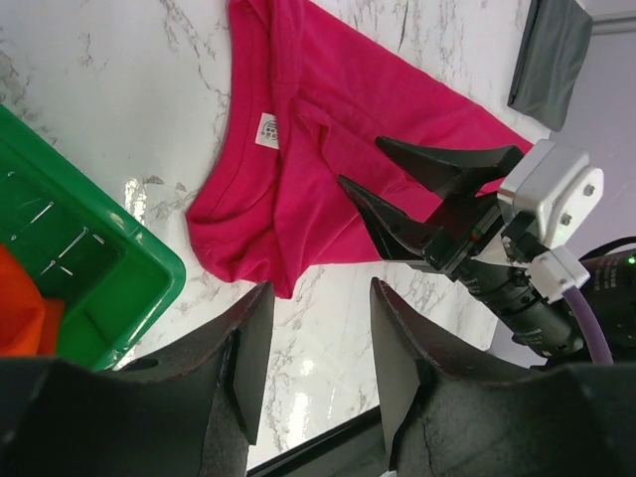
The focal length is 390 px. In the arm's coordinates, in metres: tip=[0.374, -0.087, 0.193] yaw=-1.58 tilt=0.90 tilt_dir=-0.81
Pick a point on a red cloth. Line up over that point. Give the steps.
Red cloth: at (270, 216)
Where the gripper would land: (151, 211)
Offset right in the image ≈ 0.098 m
Offset up in the image ≈ -0.019 m
Image right, in the arm's axes = (cos(yaw), sin(yaw)) = (cos(-1.58), sin(-1.58)) = (-0.009, -1.000)
Image up, in the arm's axes = (-sin(yaw), cos(yaw)) = (1.000, -0.009)
Move = offset right · image right + offset up · image up = 0.098 · (-0.009, -1.000) + (-0.019) · (1.000, -0.009) = (-0.020, -0.098) m
Goal = tip + move = (0.374, -0.087) + (-0.020, -0.098) = (0.354, -0.185) m
Distance to move = √((-0.020)² + (-0.098)²) = 0.100 m
Lined up before moving (within 0.02 m)? 0.100 ≥ 0.02, so no
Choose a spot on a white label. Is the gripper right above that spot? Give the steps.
White label: at (268, 129)
Where the gripper would land: (151, 211)
Offset right in the image ≈ 0.098 m
Offset up in the image ≈ 0.054 m
Image right, in the arm's axes = (cos(yaw), sin(yaw)) = (cos(-1.58), sin(-1.58)) = (-0.009, -1.000)
Image up, in the arm's axes = (-sin(yaw), cos(yaw)) = (1.000, -0.009)
Move = offset right · image right + offset up · image up = 0.098 · (-0.009, -1.000) + 0.054 · (1.000, -0.009) = (0.053, -0.098) m
Goal = tip + move = (0.374, -0.087) + (0.053, -0.098) = (0.427, -0.185) m
Distance to move = √(0.053² + (-0.098)²) = 0.111 m
Lined up (within 0.02 m)? 0.111 ≥ 0.02, so no
